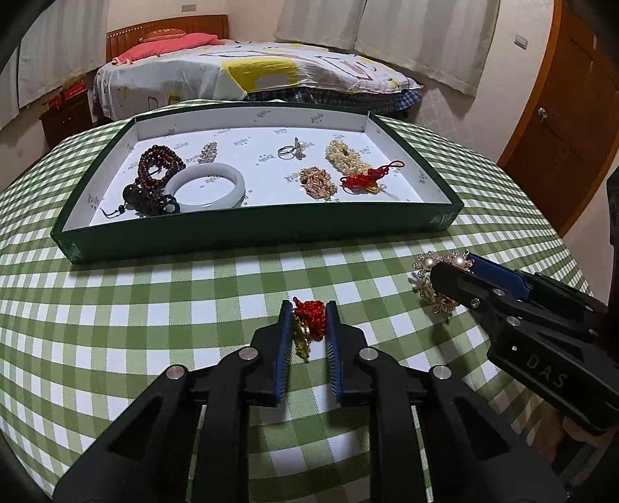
How far is the gold charm at x=306, y=323 from the white floor at x=272, y=182?
1. 7.3 cm
2. 13.1 cm
Answer: 2
which is nearer, the white floor at x=272, y=182 or point x=341, y=261
1. the white floor at x=272, y=182
2. point x=341, y=261
Answer: 2
So how far away from us is the gold charm at x=306, y=323 in this picture?
1. 7.4 cm
2. 20.8 cm
3. 34.9 cm
4. 12.4 cm
Answer: 4
Depth to point x=323, y=157, please.
1. 81.0 cm
2. 44.7 cm
3. 24.7 cm
4. 13.6 cm
Answer: 3
What's the camera depth reading for point x=269, y=135?
1. 12.2 cm
2. 26.5 cm
Answer: 2
Checking: how far is point x=327, y=223 from my camera right now?
1. 15.4 cm
2. 30.6 cm
Answer: 1
Quick one: depth of point x=346, y=204?
1. 25.3 cm
2. 44.9 cm
3. 79.7 cm
4. 14.2 cm
Answer: 4
Let me know how far beyond point x=400, y=218 point x=455, y=94 sits along the viewing direction.
1. 146.2 cm
2. 60.0 cm
3. 228.3 cm
4. 93.7 cm
Answer: 4
